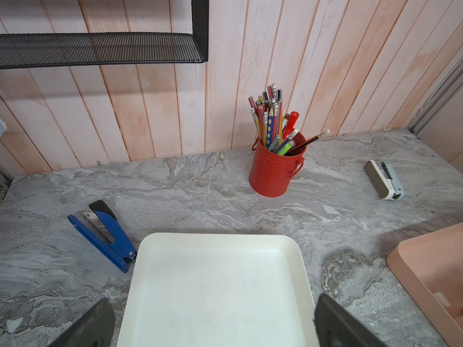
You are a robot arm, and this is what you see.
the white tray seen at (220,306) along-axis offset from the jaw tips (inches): 6
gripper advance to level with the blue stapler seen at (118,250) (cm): 20
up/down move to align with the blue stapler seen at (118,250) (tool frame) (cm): down 15
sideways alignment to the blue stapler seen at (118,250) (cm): left 16
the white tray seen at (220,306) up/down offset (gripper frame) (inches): down 8
